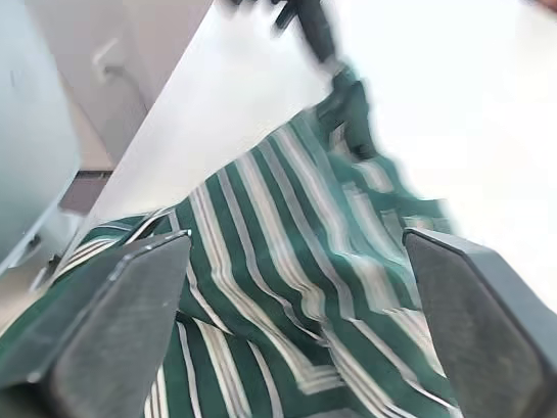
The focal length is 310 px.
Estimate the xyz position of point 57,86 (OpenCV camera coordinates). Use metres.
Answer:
(-0.146, -0.080, 0.216)

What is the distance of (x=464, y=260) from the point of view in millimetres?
67

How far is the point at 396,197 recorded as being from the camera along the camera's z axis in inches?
10.76

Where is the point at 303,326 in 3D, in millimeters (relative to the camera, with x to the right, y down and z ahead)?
(16, 75, 193)

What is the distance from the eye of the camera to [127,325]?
6.5cm

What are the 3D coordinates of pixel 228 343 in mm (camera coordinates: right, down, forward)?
(-32, 86, 193)

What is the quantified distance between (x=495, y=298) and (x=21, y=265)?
28.2 centimetres

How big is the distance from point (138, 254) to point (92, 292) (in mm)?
14

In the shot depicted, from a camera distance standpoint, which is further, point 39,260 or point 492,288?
point 39,260

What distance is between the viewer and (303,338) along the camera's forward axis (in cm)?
18.9

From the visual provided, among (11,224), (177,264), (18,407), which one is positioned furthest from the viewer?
(11,224)

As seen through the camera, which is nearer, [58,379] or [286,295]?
[58,379]

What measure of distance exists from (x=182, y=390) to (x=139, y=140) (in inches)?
10.89

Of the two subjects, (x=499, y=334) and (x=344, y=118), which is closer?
(x=499, y=334)

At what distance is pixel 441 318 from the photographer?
2.99 inches

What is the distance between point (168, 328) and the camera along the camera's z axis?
82 millimetres

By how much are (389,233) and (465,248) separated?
18.3 cm

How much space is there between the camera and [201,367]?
0.18 metres

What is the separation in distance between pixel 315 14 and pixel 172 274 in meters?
0.28

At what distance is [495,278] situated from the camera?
6.1 cm

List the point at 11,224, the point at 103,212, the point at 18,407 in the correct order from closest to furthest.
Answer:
1. the point at 18,407
2. the point at 11,224
3. the point at 103,212

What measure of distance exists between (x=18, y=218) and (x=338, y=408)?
225 millimetres

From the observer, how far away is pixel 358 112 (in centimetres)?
29.8
